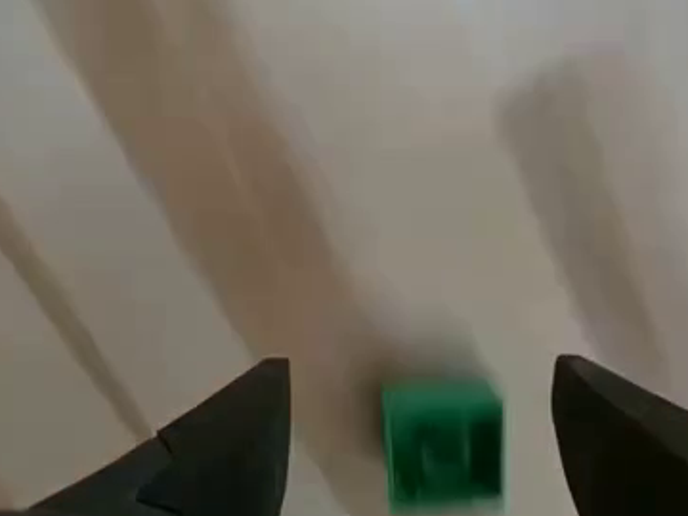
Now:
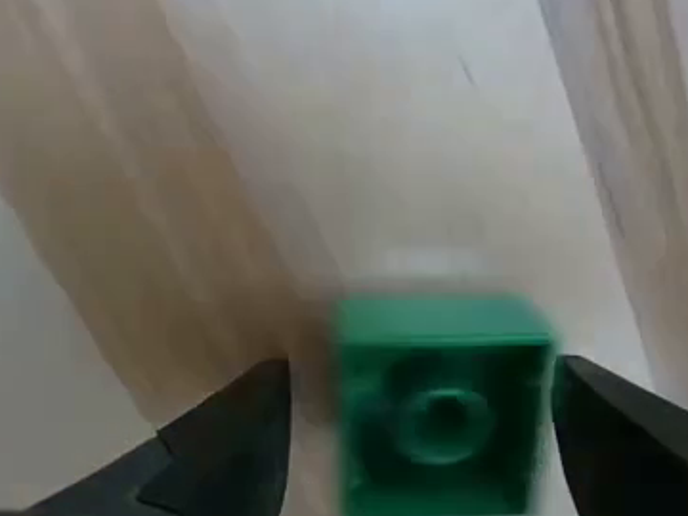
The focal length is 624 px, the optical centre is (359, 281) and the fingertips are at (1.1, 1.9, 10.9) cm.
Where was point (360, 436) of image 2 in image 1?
[397, 464]
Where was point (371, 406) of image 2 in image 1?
[406, 448]
